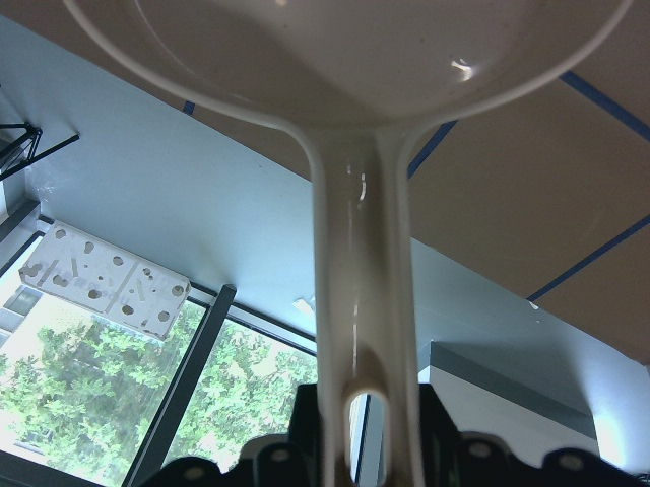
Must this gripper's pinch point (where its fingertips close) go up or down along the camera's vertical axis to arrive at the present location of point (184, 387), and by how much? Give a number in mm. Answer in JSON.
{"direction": "down", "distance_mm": 522}

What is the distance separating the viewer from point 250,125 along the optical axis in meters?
0.50

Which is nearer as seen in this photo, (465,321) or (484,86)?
(484,86)

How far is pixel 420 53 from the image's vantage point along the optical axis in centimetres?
20.3

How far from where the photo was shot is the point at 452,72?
0.20m

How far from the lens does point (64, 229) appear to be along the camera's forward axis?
202.4 centimetres

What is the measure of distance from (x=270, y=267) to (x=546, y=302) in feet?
4.51

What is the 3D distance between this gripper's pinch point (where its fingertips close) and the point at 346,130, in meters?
0.10

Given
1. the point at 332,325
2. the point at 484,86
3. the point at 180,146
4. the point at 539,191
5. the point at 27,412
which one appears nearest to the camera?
the point at 332,325

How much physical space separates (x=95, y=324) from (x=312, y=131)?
6.971ft

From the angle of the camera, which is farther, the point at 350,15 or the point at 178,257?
the point at 178,257

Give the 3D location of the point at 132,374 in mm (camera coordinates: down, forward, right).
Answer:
(547, 1986, -823)

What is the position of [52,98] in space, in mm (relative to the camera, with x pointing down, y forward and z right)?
(-470, 1506, -883)

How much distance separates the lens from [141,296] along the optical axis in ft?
6.66

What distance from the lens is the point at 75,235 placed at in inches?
79.95

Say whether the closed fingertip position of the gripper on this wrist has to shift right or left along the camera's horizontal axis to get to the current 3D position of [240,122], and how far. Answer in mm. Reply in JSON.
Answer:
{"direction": "left", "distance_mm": 105}

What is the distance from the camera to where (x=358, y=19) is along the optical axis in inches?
8.00

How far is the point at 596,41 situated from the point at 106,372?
2133 millimetres

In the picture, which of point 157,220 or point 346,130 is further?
point 157,220

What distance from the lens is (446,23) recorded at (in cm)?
20.0

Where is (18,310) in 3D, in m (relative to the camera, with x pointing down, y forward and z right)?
(0.269, 1.918, -1.262)

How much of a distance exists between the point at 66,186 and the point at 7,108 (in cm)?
33.9

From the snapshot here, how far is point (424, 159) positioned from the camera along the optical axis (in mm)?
489

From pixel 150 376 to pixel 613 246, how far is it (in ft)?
6.30

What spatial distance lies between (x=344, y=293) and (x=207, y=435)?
2.04 m

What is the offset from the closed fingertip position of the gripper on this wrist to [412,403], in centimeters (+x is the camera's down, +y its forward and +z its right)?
(-1.1, -2.3, 1.2)

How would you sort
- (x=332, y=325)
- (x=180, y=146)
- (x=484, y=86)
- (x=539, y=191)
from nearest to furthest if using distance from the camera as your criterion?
(x=332, y=325)
(x=484, y=86)
(x=539, y=191)
(x=180, y=146)
